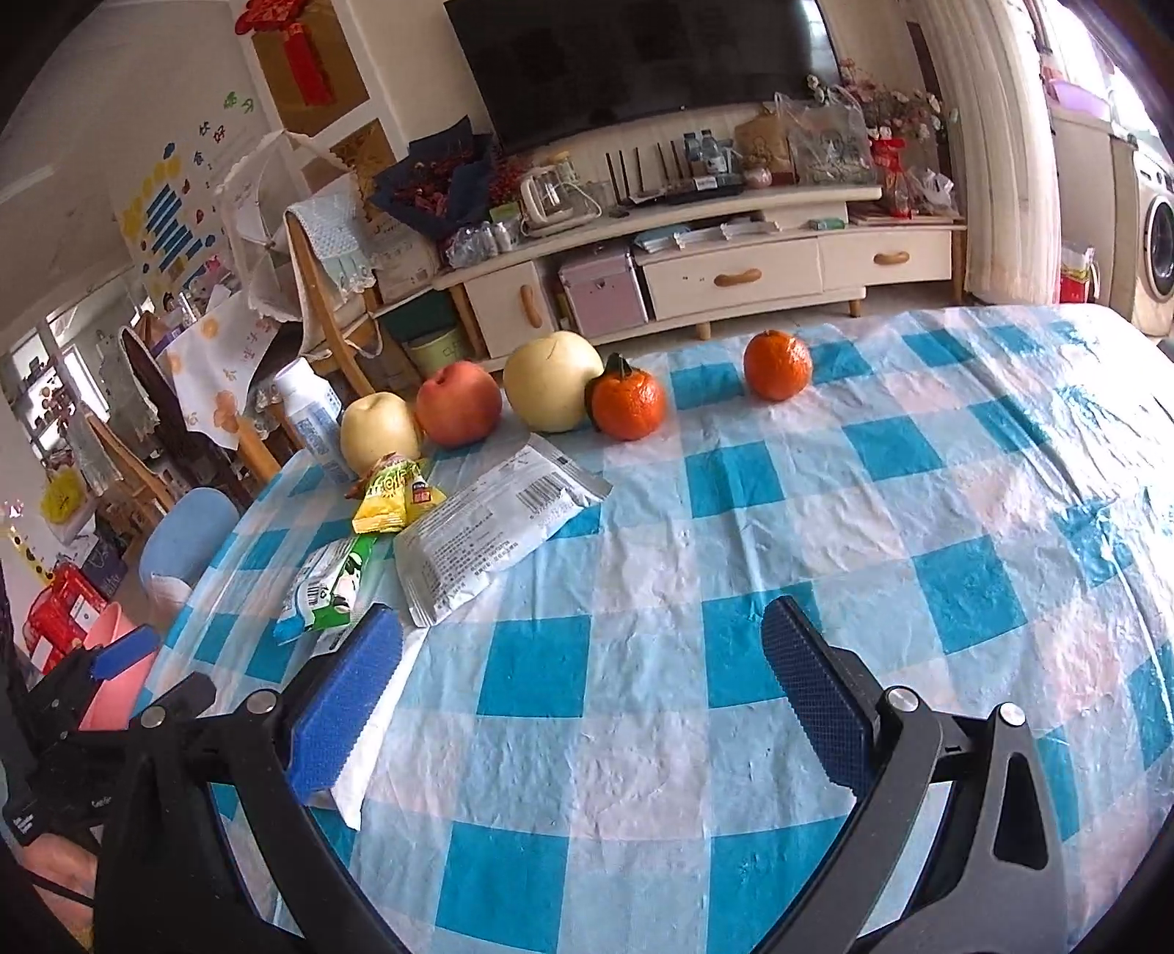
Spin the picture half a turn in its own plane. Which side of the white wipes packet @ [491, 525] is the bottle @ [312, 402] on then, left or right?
Right
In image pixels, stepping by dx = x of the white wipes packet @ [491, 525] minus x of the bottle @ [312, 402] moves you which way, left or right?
Right
